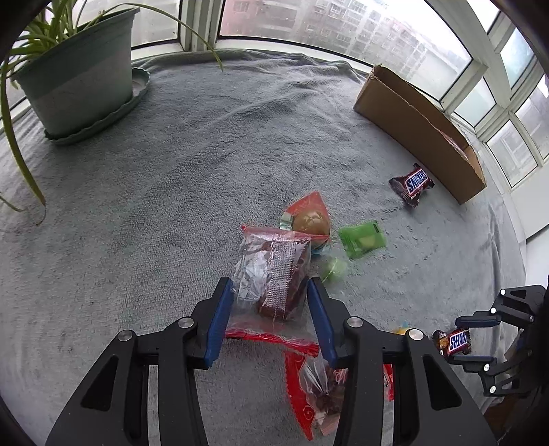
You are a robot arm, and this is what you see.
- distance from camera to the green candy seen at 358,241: 0.155 m.
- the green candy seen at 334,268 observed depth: 0.132 m.
